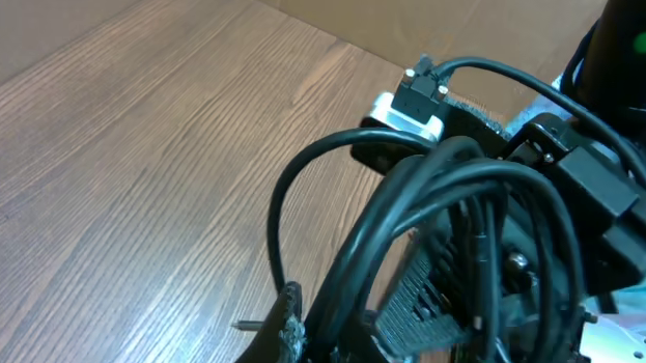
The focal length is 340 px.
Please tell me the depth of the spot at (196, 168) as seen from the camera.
~497 mm
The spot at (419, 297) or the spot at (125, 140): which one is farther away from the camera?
the spot at (125, 140)
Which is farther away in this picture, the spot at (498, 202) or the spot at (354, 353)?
the spot at (498, 202)
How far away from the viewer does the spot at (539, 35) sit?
~630 mm
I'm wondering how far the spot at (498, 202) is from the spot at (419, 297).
~47 mm
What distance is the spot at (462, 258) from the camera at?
~135 mm
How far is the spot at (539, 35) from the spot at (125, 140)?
~744 mm
